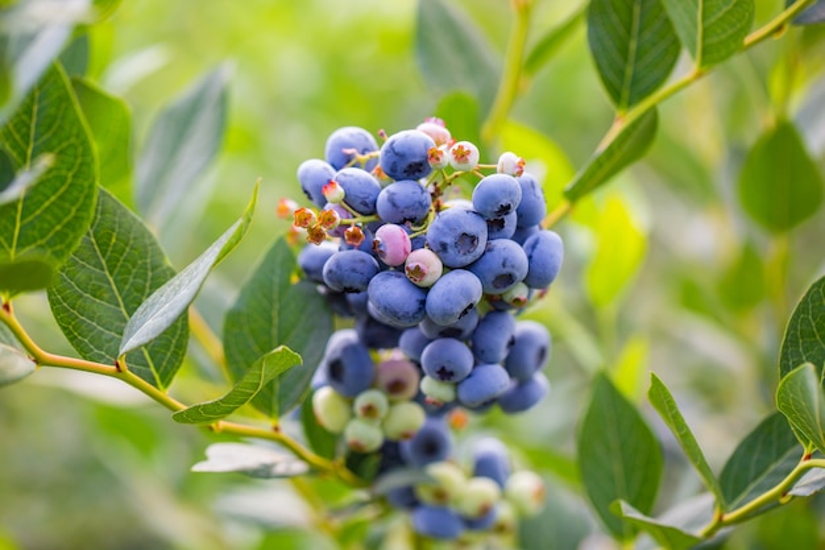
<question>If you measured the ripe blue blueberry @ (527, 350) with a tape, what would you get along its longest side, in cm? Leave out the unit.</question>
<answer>1.6</answer>
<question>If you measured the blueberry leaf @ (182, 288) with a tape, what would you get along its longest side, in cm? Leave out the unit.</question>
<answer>5.3</answer>
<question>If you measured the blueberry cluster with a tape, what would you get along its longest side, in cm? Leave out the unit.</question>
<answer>10.6</answer>
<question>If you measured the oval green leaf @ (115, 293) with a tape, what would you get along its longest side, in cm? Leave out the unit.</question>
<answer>5.1</answer>
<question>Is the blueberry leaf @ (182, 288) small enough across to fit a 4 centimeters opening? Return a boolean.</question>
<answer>True</answer>
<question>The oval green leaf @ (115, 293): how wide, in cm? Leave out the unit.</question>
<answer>3.2</answer>
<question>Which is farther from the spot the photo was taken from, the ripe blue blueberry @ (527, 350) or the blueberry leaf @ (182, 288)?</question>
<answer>ripe blue blueberry</answer>
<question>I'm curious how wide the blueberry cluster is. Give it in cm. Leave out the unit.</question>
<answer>6.2</answer>
